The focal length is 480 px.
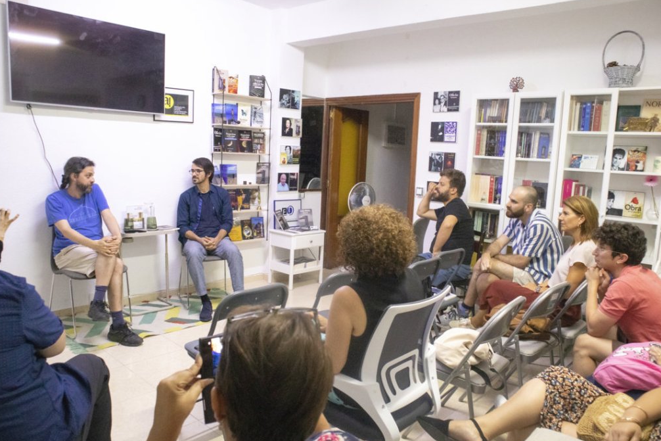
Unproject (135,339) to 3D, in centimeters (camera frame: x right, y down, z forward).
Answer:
(-147, 90, 367)

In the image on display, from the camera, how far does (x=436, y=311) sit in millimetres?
2006

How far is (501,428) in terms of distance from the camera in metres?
1.96

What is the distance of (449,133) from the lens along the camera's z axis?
17.0 feet

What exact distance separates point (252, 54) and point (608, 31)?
3.48 m

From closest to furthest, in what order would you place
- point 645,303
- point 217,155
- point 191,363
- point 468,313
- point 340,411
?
point 340,411 < point 645,303 < point 191,363 < point 468,313 < point 217,155

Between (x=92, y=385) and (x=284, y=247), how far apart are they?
11.9ft

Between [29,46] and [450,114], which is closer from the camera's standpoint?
[29,46]

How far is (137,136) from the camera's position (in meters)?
4.48

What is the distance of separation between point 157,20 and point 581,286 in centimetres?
418

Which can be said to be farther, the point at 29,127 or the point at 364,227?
the point at 29,127

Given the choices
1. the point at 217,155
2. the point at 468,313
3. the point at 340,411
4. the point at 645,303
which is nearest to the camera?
the point at 340,411

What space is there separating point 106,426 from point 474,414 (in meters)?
1.97

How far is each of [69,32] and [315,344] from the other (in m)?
4.09

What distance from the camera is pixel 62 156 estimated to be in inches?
159

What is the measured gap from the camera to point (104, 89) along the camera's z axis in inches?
165

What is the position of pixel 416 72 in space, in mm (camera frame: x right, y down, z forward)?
(979, -1672, 5452)

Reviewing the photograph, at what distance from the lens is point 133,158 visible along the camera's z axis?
14.7 ft

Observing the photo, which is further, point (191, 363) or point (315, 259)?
point (315, 259)

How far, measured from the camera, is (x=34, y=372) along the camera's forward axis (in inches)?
58.0

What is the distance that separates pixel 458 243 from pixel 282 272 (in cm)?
214

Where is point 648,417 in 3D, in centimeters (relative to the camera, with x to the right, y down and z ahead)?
(114, 71, 171)

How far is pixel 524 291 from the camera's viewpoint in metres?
3.09
